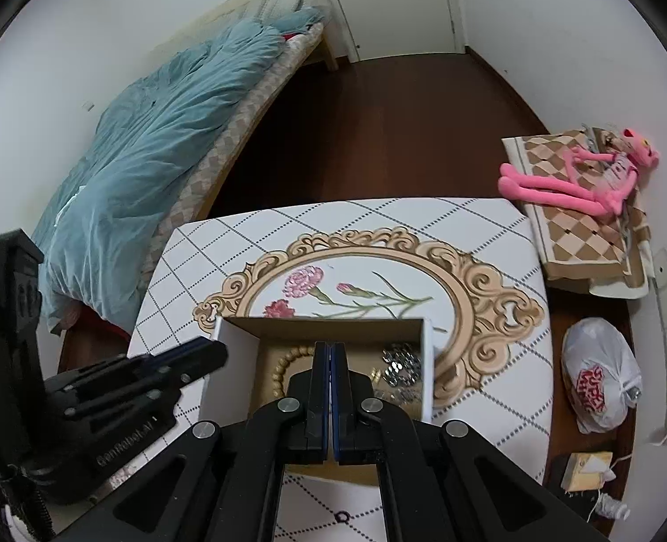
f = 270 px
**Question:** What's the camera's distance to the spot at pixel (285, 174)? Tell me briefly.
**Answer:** The depth is 1.17 meters.

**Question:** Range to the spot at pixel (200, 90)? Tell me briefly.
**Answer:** Looks like 0.56 meters.

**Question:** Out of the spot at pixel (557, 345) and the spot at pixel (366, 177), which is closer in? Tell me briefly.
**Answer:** It's the spot at pixel (557, 345).

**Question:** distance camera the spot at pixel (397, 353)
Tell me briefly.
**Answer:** Its depth is about 0.23 meters.

